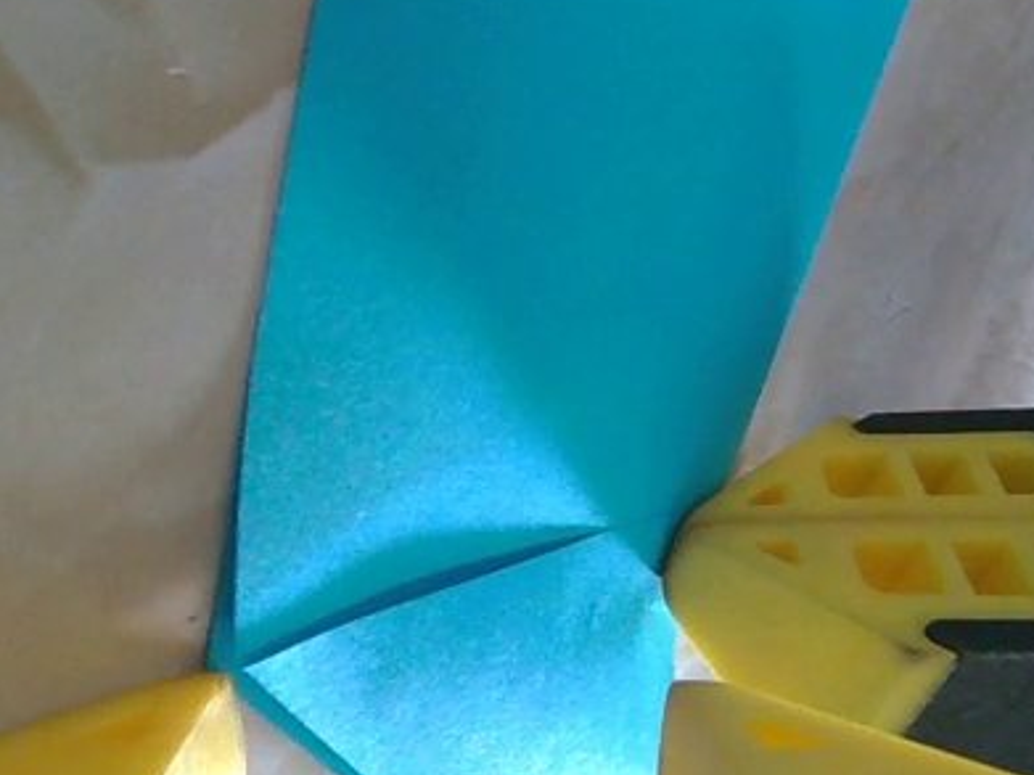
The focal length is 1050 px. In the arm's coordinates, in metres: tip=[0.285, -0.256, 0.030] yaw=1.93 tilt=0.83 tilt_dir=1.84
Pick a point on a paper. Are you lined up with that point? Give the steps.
Paper: pixel (593, 183)
Where the gripper would land if lowered straight down: (330, 639)
Gap right in the image ~ 0.037 m
Gap up in the image ~ 0.038 m
Image right, in the arm's axes = (cos(yaw), sin(yaw)) = (cos(1.93), sin(1.93)) = (-0.352, 0.936)
Image up, in the arm's axes = (-sin(yaw), cos(yaw)) = (-0.936, -0.352)
Move = gap right * image right + gap up * image up = 0.037 * (-0.352, 0.936) + 0.038 * (-0.936, -0.352) = (-0.049, 0.021) m
Goal = tip + move = (0.285, -0.256) + (-0.049, 0.021) = (0.236, -0.235) m
Length of the move = sqrt((-0.049)**2 + 0.021**2) = 0.053 m
Lined up (within 0.02 m)? 0.053 >= 0.02, so no
